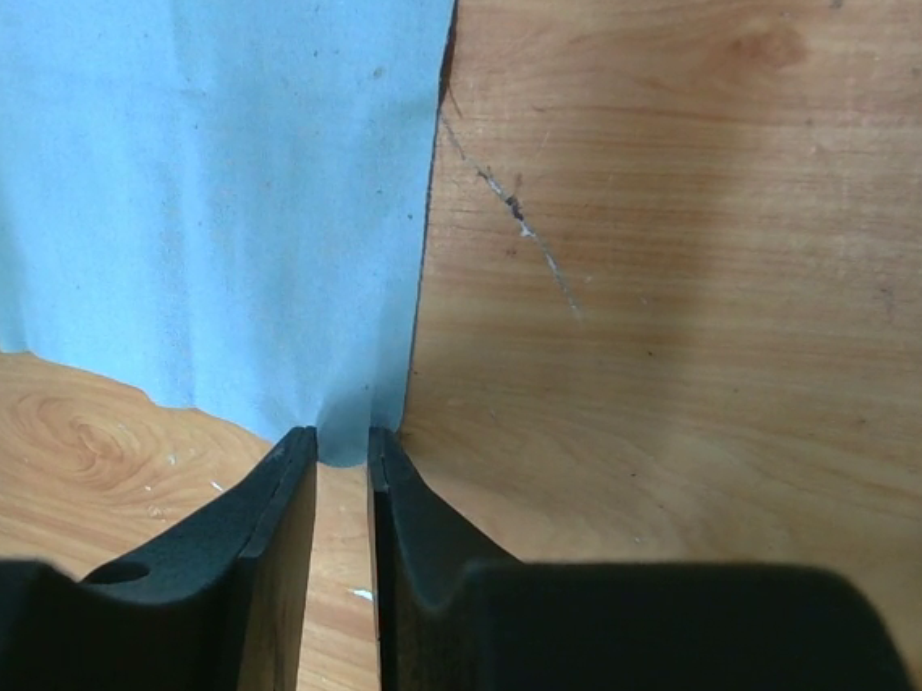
Q1. Quick one: fingertip distance to the light-blue cloth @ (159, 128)?
A1. 0.075 m

